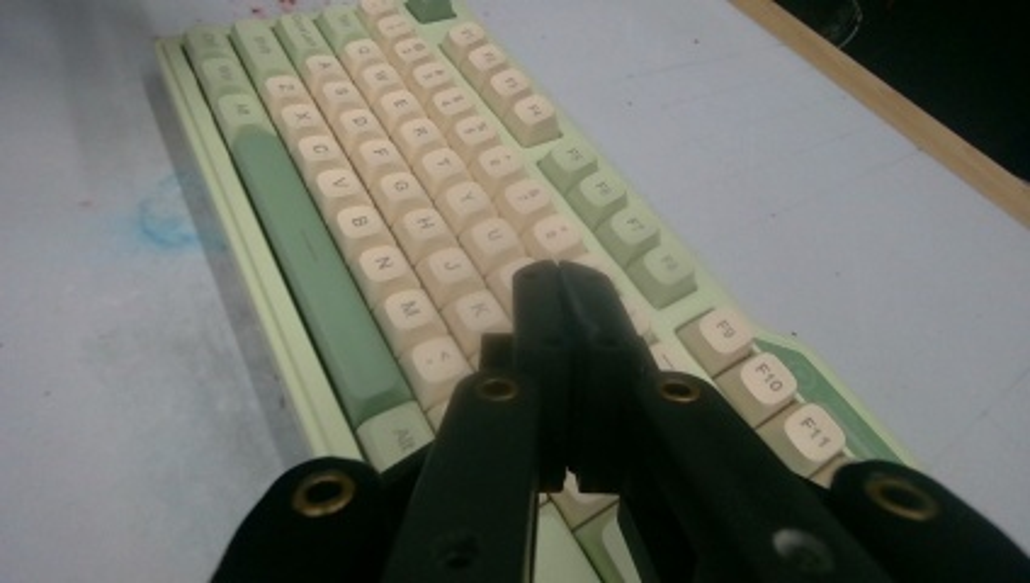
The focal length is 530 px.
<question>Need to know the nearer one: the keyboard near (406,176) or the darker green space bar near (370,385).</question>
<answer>the darker green space bar</answer>
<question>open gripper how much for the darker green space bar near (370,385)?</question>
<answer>1.6 cm</answer>
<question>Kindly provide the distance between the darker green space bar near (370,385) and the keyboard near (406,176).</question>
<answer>8.1 cm</answer>
